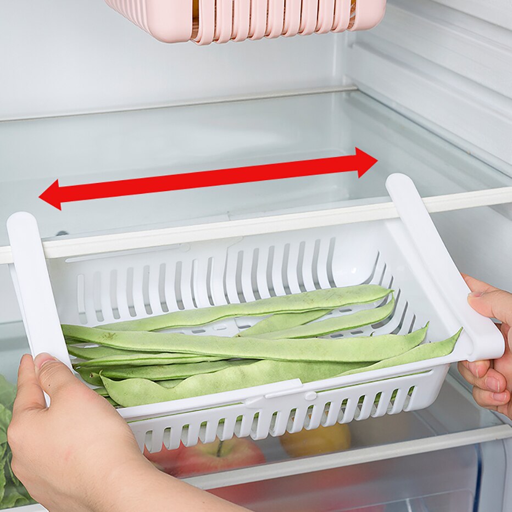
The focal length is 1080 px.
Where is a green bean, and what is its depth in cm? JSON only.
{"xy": [257, 344], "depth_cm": 71.2}
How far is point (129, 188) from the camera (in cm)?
81.8
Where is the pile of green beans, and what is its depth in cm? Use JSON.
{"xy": [243, 353], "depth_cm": 70.5}
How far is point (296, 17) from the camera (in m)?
0.749
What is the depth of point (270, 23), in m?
0.747
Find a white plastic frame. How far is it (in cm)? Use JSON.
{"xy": [284, 394], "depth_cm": 65.7}
